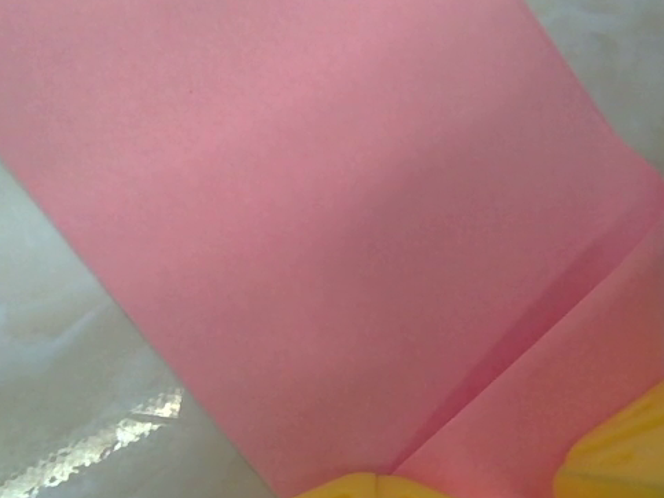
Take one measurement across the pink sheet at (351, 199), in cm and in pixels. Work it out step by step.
Real size: about 9.5 cm
Edges: (161, 354), (548, 40)
Apparent size = sqrt((548 - 161)^2 + (354 - 40)^2) = 498 px
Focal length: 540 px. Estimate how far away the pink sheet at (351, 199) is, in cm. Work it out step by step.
Distance from the camera = focal length * real size / apparent size = 540 * 9.5 / 498 = 10.3 cm
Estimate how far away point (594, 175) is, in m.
0.11
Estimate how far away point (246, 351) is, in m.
0.09
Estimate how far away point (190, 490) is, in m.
0.09
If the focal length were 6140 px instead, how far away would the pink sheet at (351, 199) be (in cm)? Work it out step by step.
Distance from the camera = focal length * real size / apparent size = 6140 * 9.5 / 498 = 117.1 cm
